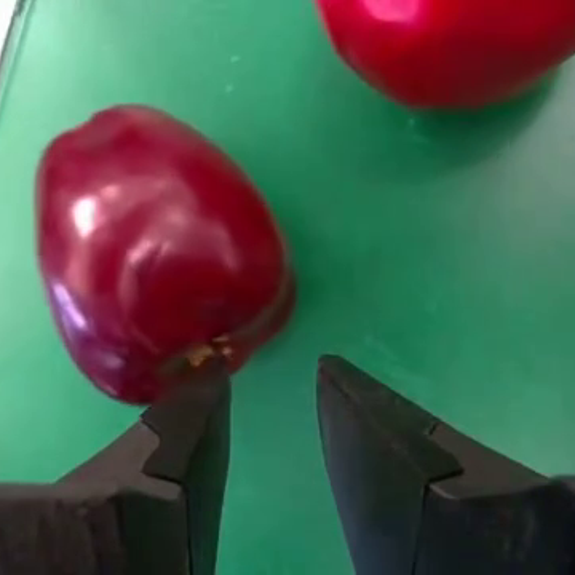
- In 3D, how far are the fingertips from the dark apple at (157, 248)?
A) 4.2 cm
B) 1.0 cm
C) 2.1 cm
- A
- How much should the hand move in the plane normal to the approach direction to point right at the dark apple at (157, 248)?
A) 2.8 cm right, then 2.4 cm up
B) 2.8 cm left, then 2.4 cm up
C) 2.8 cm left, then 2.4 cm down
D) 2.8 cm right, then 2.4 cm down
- B
